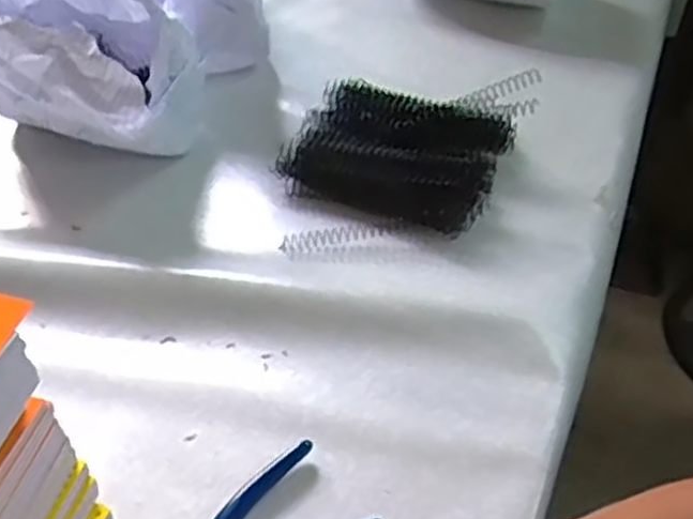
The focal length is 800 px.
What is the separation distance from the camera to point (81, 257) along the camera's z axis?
1.912ft

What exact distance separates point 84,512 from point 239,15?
48.6cm

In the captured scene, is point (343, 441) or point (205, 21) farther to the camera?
point (205, 21)

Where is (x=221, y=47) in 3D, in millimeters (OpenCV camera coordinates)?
(-118, -196, 757)

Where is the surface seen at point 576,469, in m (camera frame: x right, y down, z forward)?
(0.430, 0.394, 1.472)

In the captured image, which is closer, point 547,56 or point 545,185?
point 545,185

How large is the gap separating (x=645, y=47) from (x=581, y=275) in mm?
386

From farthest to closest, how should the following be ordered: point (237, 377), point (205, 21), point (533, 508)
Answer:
point (205, 21)
point (237, 377)
point (533, 508)

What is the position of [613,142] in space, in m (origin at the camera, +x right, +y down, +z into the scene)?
(0.236, -0.102, 0.718)

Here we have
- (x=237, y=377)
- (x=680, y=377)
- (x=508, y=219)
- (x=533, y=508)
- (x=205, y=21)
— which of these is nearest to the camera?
(x=533, y=508)

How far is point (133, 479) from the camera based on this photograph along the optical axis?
45.7cm

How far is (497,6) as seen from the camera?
0.891 meters

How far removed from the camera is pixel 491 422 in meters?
0.493

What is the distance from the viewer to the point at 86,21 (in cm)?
71.1

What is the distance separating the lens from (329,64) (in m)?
0.805

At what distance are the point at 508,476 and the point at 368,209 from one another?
0.253 metres

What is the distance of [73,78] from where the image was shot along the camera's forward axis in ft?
1.954

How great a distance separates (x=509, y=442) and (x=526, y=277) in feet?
0.488

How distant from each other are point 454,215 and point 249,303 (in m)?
0.170

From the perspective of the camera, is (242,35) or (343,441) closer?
(343,441)

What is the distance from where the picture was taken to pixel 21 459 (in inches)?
14.98

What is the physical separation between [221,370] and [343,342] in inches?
3.31

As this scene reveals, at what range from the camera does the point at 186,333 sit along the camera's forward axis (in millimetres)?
539
